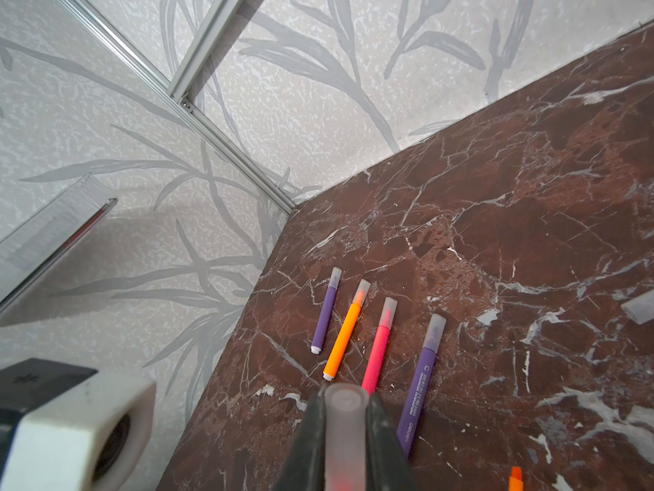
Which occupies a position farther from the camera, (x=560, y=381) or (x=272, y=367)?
(x=272, y=367)

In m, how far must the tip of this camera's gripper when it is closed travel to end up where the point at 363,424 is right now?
0.019

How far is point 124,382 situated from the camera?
0.102 meters

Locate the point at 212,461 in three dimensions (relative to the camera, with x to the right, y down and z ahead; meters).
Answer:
(-0.174, 0.309, 0.431)

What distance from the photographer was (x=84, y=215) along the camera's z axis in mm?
469

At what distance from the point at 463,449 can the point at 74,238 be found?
1.928ft

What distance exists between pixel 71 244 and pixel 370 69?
0.579m

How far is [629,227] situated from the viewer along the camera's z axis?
0.725ft

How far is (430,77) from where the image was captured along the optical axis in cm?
49.4

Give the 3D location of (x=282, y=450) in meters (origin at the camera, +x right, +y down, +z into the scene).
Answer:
(-0.055, 0.240, 0.348)

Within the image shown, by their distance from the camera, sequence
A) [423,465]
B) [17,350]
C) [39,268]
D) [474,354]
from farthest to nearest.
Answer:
[17,350], [39,268], [474,354], [423,465]

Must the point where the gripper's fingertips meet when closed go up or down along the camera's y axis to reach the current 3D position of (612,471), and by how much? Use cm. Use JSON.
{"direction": "down", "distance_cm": 7.9}

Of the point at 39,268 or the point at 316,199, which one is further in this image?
the point at 316,199

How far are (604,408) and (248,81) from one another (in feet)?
2.387

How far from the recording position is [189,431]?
1.734 feet

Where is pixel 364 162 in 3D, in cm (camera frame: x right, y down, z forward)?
(9.3, -18.9, 67.0)

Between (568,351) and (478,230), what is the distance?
156 mm

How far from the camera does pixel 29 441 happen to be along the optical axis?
0.077m

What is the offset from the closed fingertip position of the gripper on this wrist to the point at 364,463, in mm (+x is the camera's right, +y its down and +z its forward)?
(3, -3, -31)

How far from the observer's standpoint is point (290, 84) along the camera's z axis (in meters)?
0.600

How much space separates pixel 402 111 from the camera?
0.556 m

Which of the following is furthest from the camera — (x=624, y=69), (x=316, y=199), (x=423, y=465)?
(x=316, y=199)

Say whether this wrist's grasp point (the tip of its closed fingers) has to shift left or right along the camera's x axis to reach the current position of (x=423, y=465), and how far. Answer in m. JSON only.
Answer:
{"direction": "right", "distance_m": 0.077}

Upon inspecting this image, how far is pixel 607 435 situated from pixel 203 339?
2.247ft

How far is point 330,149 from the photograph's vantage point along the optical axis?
0.687 meters

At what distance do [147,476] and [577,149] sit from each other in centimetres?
84.5

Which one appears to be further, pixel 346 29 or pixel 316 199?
pixel 316 199
